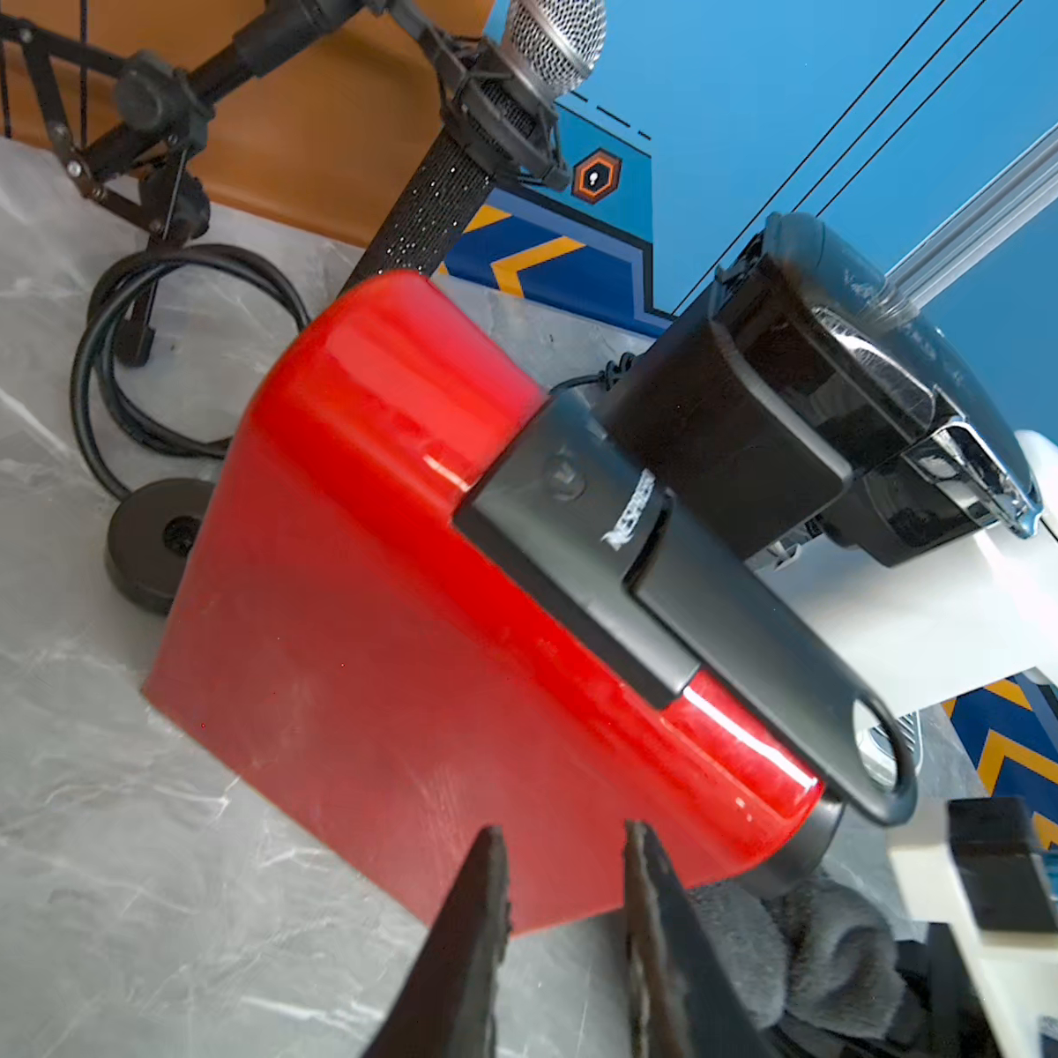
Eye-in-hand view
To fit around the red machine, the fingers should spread 6.9 inches.
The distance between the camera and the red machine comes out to 6.3 inches.
